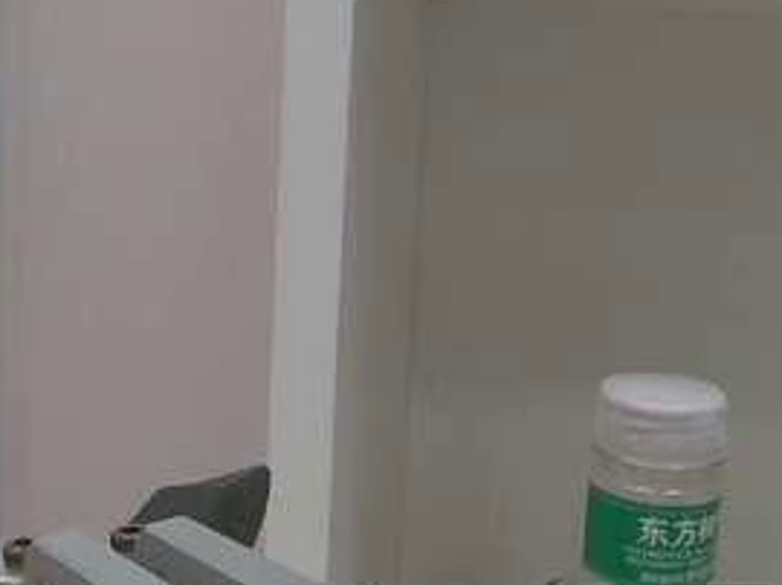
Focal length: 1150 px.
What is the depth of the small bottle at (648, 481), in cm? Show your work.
Actual span ≈ 3.9 cm
Opposite edges: (592, 475), (722, 489)
Span in pixels = √((722 − 592)² + (489 − 475)²) = 131 px
Distance from the camera = focal length × actual span ÷ span in pixels = 1150 × 3.9 ÷ 131 = 34.2 cm
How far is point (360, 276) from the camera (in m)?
0.351
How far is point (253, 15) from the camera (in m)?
0.542
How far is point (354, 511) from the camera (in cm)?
37.7
